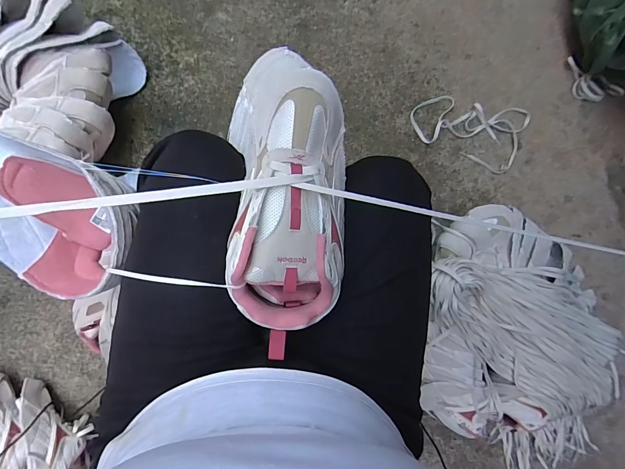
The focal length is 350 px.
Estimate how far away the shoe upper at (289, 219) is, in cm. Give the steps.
Endpoints: (285, 47), (281, 360)
True span ~ 30.4 cm
Span in the image = sqrt((285 - 281)**2 + (360 - 47)**2) = 313 px
Depth = focal length * true span / span in the image = 350 * 30.4 / 313 = 34.0 cm
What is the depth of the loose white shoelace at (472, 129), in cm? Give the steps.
Endpoints: (411, 109), (517, 153)
True span ~ 26.8 cm
Span in the image = sqrt((517 - 411)**2 + (153 - 109)**2) = 115 px
Depth = focal length * true span / span in the image = 350 * 26.8 / 115 = 81.6 cm
